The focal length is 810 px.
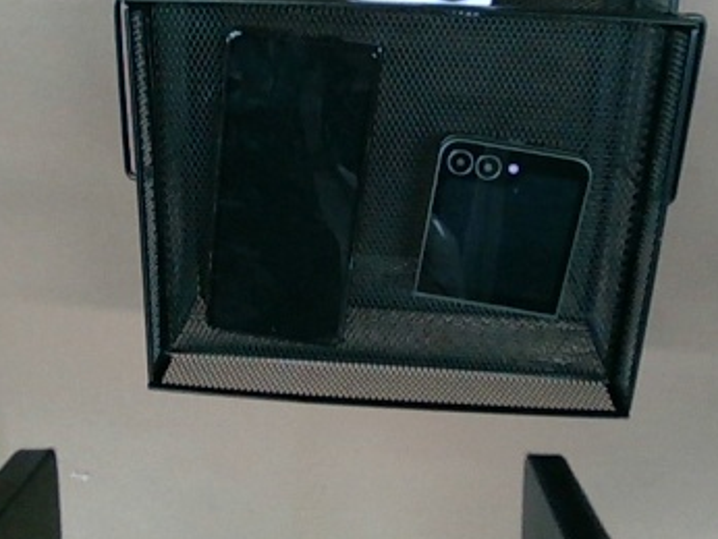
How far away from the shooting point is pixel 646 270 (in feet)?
1.262

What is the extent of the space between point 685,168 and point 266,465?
375 millimetres

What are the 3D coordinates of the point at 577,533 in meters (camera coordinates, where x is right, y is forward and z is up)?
(0.033, 0.125, -0.039)

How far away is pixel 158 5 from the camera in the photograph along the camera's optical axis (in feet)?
1.145

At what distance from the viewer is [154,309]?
412mm

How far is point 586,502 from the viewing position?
13.3 cm

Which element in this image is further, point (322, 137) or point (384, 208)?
point (384, 208)

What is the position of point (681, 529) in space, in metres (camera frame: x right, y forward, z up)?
(0.248, 0.639, -0.198)

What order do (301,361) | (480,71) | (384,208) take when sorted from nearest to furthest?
1. (480,71)
2. (384,208)
3. (301,361)

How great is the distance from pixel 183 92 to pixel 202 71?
1.4cm

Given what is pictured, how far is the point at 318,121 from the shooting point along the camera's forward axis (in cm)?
36.6

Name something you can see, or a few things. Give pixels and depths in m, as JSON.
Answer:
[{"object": "dark grey flip phone", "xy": [503, 227], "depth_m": 0.384}, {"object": "long black slab phone", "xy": [289, 183], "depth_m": 0.380}]

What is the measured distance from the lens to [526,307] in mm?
401

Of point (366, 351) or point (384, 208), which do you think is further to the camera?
point (366, 351)

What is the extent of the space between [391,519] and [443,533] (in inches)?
1.68

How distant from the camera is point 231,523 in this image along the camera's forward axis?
663mm

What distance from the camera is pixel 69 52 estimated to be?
50.2 centimetres

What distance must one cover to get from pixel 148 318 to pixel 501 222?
0.589ft
